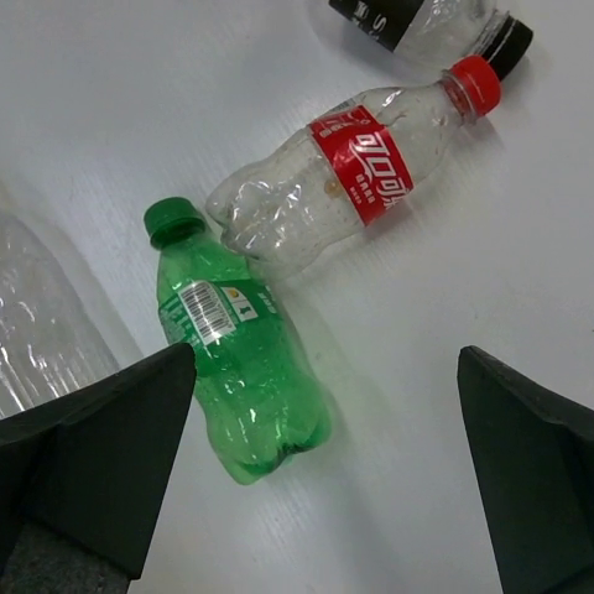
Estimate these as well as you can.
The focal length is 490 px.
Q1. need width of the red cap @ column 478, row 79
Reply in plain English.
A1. It measures about 0.016 meters.

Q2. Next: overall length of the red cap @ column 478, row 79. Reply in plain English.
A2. I'd say 0.029 meters.

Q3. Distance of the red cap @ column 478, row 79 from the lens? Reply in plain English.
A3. Estimated at 0.237 meters.

